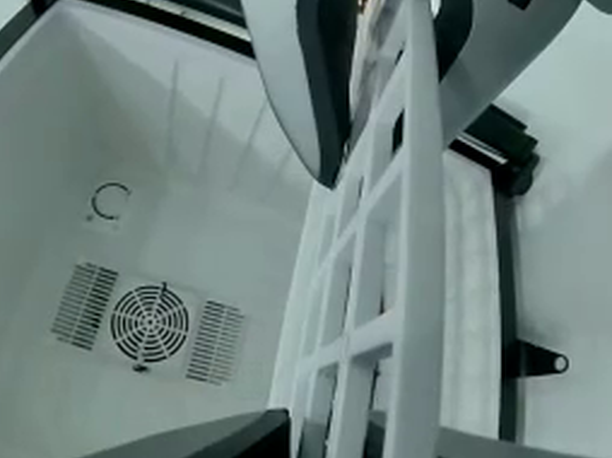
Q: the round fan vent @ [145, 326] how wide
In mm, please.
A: Around 81 millimetres
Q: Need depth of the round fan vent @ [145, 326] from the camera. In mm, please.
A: Around 352 millimetres
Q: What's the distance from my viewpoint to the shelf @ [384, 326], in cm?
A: Around 7.8 centimetres
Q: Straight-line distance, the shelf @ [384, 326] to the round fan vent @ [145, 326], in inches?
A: Around 13.4 inches
